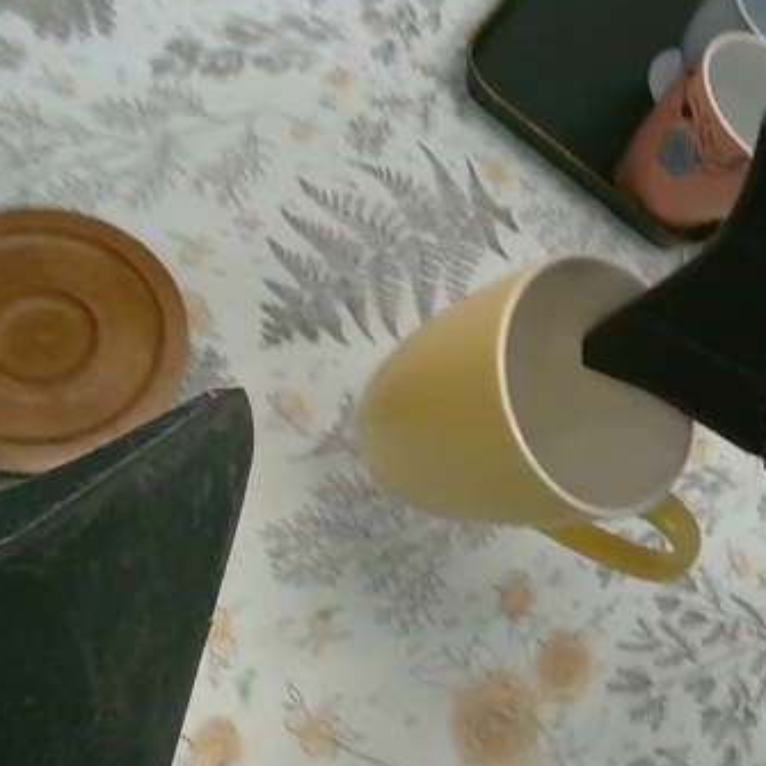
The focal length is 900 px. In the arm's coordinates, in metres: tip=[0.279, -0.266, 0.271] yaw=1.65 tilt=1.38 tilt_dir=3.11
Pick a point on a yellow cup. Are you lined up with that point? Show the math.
Yellow cup: at (488, 424)
Spot straight below the gripper: (202, 609)
Offset right in the picture ≈ 0.040 m
Offset up in the picture ≈ 0.032 m
Picture right, in the arm's axes = (cos(yaw), sin(yaw)) = (cos(1.65), sin(1.65)) = (-0.079, 0.997)
Picture up, in the arm's axes = (-sin(yaw), cos(yaw)) = (-0.997, -0.079)
Move = offset right * picture right + offset up * picture up = 0.040 * (-0.079, 0.997) + 0.032 * (-0.997, -0.079) = (-0.035, 0.037) m
Target = tip + move = (0.279, -0.266) + (-0.035, 0.037) = (0.244, -0.229) m
Length of the move = sqrt((-0.035)^2 + 0.037^2) = 0.051 m
Lined up (within 0.02 m)? 0.051 >= 0.02, so no
